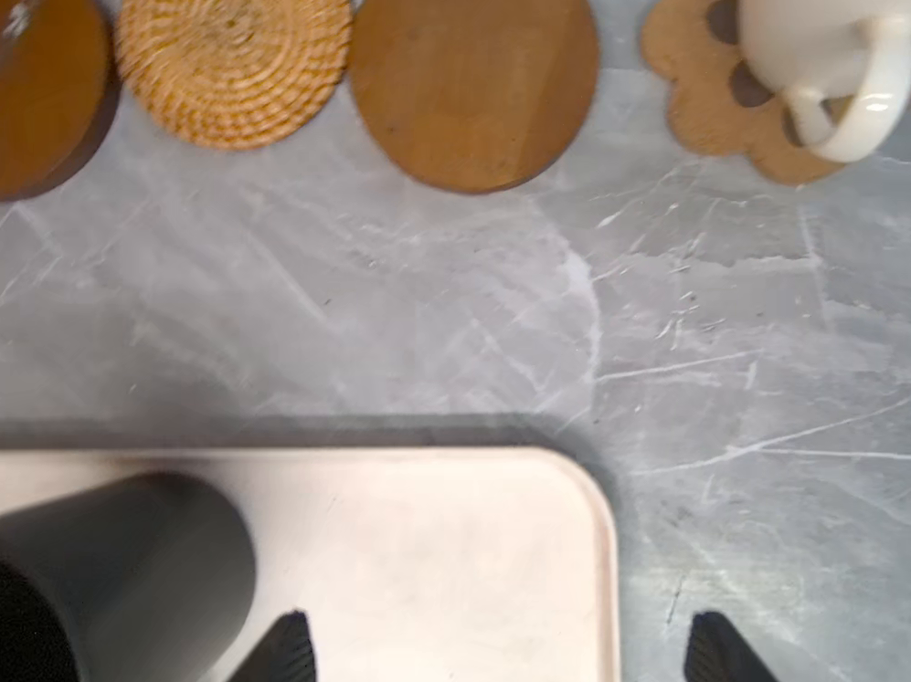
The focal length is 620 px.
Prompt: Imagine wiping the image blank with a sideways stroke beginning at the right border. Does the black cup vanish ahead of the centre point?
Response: No

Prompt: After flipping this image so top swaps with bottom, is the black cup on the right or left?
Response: Left

